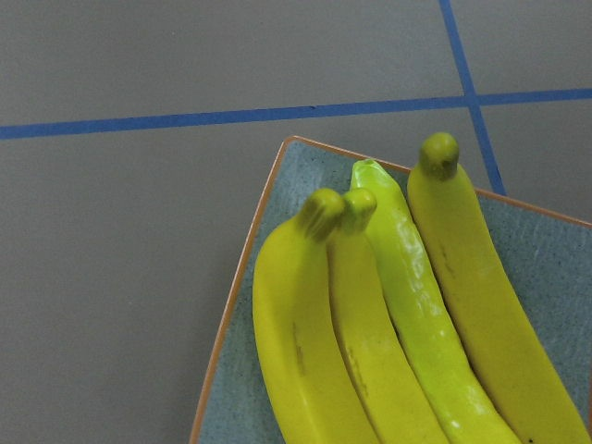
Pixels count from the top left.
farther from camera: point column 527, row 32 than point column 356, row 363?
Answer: Yes
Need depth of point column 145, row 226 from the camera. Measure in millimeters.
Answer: 293 mm
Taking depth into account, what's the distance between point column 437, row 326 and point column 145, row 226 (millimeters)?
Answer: 196 mm
